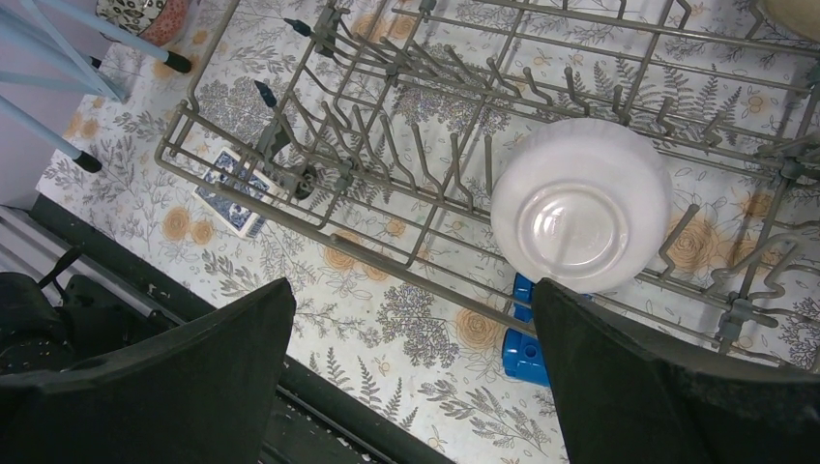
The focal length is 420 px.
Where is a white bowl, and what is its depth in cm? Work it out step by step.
Location: (582, 192)
Edges: (496, 183), (668, 225)
Size in the image = √((668 - 496)² + (225 - 183)²) = 177 px
Actual size ≈ 9.5 cm
Distance from the camera = focal length × actual size / size in the image = 420 × 9.5 / 177 = 22.5 cm
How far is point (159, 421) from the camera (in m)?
0.073
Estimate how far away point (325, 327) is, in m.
0.393
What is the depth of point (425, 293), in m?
0.370
